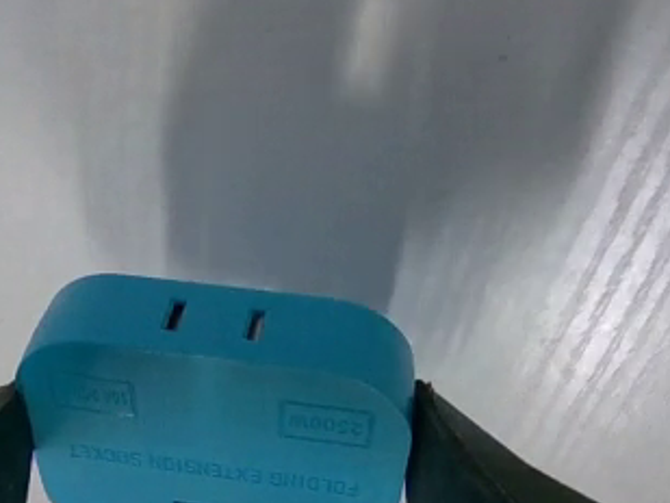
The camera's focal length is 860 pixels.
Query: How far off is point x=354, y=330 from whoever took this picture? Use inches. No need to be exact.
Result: I'd say 5 inches.
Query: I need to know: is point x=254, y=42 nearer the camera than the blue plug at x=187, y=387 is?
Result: No
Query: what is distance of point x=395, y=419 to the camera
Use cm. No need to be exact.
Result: It's roughly 13 centimetres from the lens.
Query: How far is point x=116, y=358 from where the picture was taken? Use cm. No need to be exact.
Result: I'd estimate 12 centimetres.
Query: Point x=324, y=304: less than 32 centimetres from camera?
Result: Yes
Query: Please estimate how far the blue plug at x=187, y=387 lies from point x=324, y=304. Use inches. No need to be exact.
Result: approx 1 inch
